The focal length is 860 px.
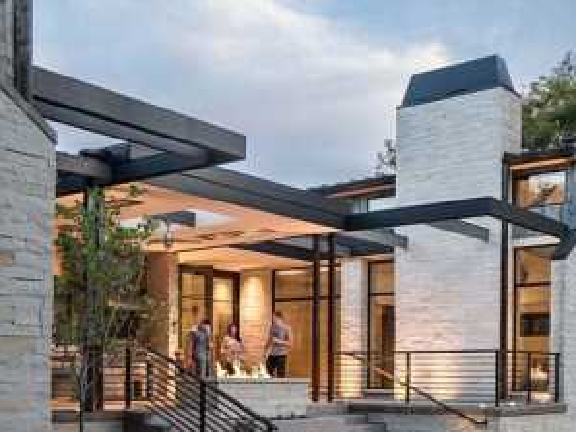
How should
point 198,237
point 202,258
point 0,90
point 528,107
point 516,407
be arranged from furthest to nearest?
1. point 528,107
2. point 202,258
3. point 198,237
4. point 516,407
5. point 0,90

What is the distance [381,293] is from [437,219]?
5141 millimetres

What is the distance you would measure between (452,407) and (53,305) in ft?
20.8

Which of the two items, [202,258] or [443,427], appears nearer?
[443,427]

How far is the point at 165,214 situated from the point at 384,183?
16.4ft

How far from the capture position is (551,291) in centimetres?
1400

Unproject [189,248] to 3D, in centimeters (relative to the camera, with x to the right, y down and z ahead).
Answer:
(-179, 61, 1618)

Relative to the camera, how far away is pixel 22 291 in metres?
7.62

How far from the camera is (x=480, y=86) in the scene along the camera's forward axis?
15892mm

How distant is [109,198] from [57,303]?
1.77 metres

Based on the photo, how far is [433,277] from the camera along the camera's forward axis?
15883 mm

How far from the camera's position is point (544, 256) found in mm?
15321

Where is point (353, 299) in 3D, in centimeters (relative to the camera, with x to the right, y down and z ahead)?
(135, 171, 1755)

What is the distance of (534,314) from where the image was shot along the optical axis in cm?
1519

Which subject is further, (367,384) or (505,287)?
(367,384)

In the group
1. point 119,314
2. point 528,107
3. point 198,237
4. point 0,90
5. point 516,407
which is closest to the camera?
point 0,90

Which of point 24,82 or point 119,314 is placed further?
point 119,314

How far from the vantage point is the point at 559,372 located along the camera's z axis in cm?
1367

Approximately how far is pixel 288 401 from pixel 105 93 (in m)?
5.77

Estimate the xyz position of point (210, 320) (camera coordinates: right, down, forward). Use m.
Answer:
(-1.65, 2.27, 18.93)

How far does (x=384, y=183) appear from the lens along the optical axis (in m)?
17.4

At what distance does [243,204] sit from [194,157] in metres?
2.48

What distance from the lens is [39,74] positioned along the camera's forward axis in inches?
323
